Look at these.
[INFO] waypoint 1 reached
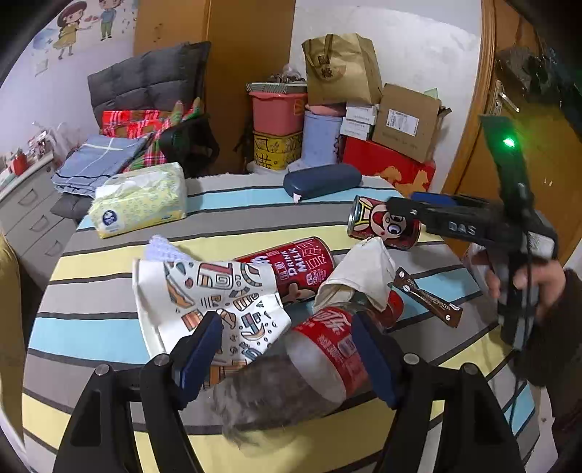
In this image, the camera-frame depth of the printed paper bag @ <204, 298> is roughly 4.5 inches.
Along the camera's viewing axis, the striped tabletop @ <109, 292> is 6.9 inches out.
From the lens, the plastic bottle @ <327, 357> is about 4.2 inches away.
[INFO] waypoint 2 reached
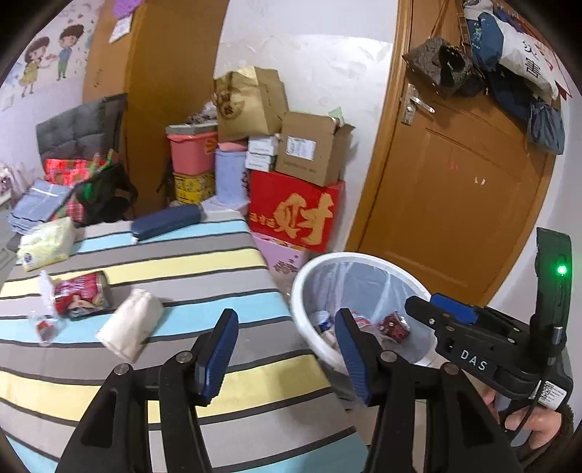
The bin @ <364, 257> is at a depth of 15.3 inches.
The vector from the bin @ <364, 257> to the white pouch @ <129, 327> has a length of 14.7 inches.
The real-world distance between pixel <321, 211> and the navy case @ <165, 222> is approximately 25.6 inches.
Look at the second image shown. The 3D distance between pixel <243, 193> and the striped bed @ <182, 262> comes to 29.6 inches.
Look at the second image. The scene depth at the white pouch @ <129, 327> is 7.1 inches.
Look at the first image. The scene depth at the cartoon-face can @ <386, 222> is 9.2 inches.
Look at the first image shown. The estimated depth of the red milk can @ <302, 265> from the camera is 6.6 inches.
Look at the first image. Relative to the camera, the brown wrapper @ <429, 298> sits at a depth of 7.8 inches.
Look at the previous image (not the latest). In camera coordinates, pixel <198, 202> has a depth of 11.6 inches.
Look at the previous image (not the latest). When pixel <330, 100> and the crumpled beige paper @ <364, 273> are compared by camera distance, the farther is pixel <330, 100>.
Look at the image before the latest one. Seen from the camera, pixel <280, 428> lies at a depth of 4.7 inches.
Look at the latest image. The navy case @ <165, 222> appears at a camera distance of 14.4 inches.
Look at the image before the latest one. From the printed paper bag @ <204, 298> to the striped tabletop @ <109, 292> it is 6.0 inches.
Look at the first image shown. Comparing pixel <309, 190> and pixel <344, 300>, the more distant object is pixel <309, 190>.
